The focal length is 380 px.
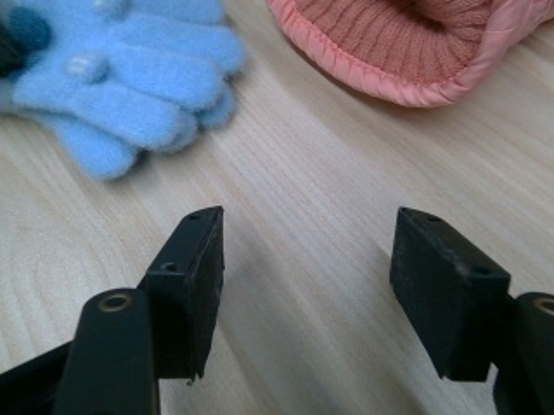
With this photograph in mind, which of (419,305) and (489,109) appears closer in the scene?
(419,305)

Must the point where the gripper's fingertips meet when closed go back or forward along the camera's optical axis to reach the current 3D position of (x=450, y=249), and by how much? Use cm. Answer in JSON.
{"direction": "back", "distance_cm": 4.1}

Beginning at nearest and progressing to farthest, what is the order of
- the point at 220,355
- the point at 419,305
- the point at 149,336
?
1. the point at 149,336
2. the point at 419,305
3. the point at 220,355

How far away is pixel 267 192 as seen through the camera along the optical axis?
124mm

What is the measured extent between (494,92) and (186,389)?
145 mm

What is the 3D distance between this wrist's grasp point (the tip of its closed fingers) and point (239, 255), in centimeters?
2.0

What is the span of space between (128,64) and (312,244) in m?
0.086

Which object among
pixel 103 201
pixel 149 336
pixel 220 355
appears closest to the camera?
pixel 149 336

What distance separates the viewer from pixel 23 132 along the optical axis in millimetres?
140

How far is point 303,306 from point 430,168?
6.3cm

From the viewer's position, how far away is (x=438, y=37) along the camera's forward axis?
116 millimetres

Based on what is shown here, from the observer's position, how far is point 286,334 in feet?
0.343

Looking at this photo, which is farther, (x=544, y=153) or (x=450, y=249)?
(x=544, y=153)

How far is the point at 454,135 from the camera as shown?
13.2 centimetres

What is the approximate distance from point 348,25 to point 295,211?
6.8 cm

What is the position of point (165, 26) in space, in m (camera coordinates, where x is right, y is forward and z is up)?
(-0.040, 0.134, 0.065)

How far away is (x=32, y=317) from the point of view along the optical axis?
0.108 metres

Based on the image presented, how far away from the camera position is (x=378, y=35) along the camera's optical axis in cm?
12.7

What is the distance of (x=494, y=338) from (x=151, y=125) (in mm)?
107

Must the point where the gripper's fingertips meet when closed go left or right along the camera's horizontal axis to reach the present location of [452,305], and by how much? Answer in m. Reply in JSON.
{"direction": "right", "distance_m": 0.025}

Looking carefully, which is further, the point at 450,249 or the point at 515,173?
the point at 515,173

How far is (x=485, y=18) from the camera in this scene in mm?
103

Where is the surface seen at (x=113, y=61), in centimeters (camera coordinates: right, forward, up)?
(-5.6, 12.7, 5.0)

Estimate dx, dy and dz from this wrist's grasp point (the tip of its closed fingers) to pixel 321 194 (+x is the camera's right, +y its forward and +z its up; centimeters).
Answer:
(0.7, 1.1, 1.1)

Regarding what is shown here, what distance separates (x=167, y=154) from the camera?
0.433 feet

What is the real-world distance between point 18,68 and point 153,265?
4.21 inches

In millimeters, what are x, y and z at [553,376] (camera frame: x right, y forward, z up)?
(37, 50, -22)
